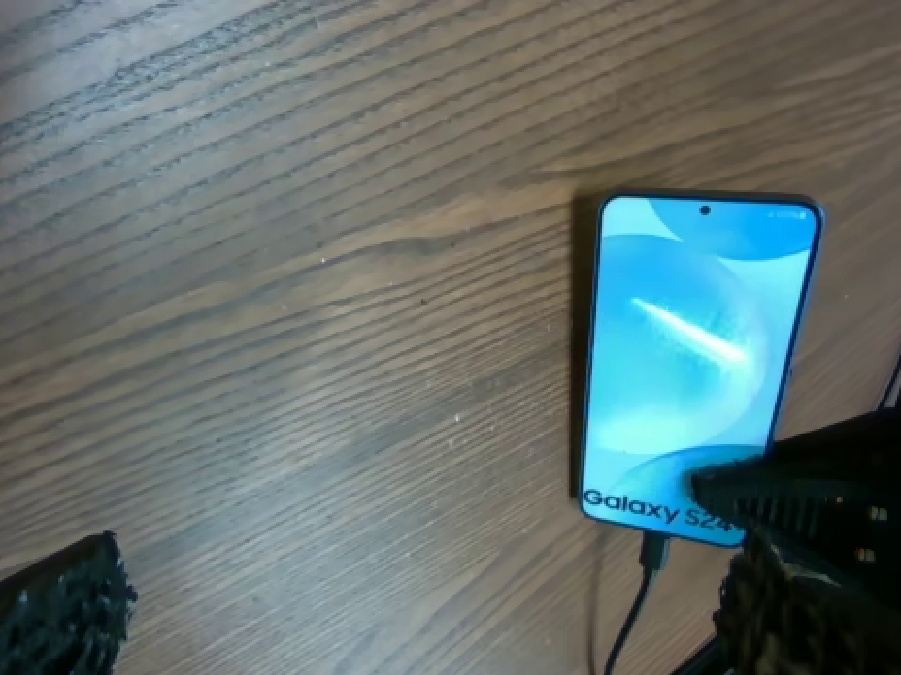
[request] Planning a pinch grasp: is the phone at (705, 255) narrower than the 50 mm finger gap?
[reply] No.
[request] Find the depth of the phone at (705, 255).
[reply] 9.1 in.
